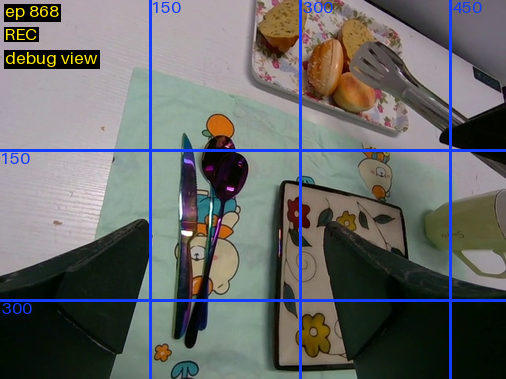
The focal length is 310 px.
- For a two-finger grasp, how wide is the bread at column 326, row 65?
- Around 1.9in across.
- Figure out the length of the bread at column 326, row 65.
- 2.9in.
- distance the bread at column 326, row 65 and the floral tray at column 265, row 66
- ~3.3in
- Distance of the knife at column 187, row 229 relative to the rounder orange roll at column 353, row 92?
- 12.0in or so.
